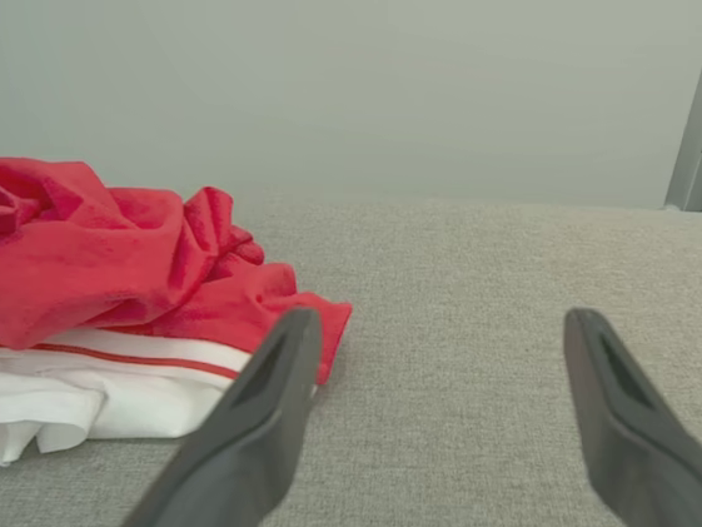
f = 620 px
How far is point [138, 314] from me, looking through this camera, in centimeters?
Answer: Looks like 27.1 centimeters.
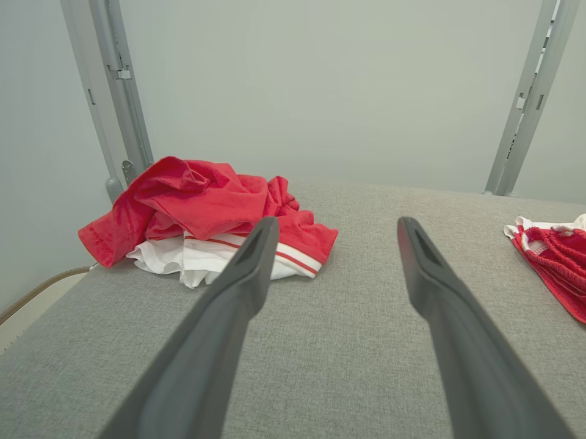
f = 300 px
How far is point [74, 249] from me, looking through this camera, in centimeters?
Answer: Looks like 73.1 centimeters.
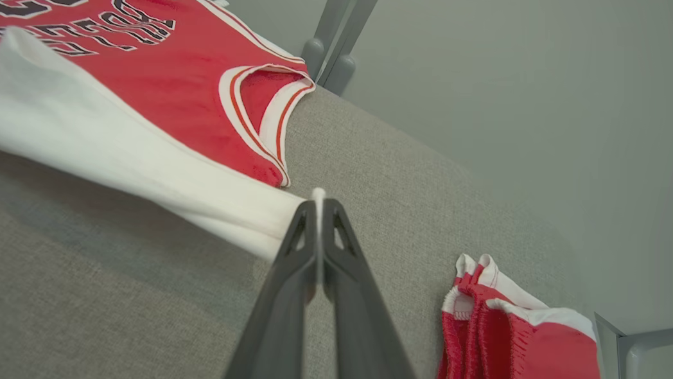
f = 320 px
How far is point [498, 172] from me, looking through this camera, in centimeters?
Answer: Looks like 73.3 centimeters.
